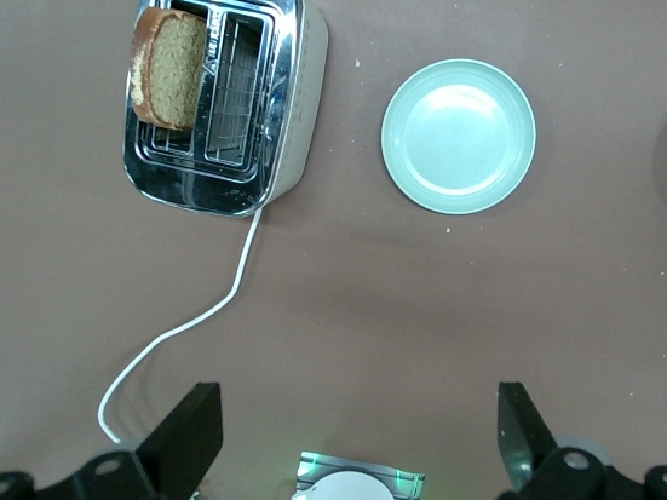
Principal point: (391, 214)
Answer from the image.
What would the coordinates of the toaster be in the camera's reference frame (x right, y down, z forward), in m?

(-0.150, -0.056, 0.466)

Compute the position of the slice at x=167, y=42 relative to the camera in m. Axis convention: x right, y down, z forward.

(-0.194, -0.149, 0.403)

